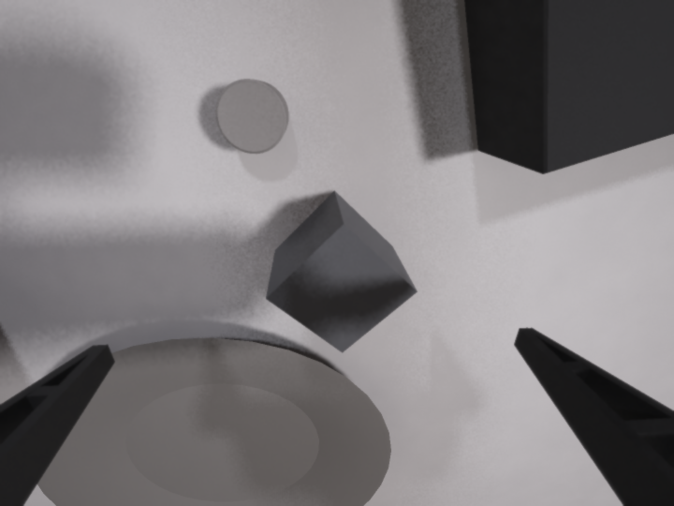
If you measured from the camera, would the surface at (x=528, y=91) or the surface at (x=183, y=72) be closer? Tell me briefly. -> The surface at (x=528, y=91) is nearer.
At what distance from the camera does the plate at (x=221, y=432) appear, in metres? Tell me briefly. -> Its depth is about 0.204 meters.
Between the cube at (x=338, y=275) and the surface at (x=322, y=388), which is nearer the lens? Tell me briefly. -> That's the cube at (x=338, y=275).
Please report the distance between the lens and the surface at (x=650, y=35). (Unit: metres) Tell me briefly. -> Close to 0.087 meters.
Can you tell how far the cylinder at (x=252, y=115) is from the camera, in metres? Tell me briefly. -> Looks like 0.110 meters.
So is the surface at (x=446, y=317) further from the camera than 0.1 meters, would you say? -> yes
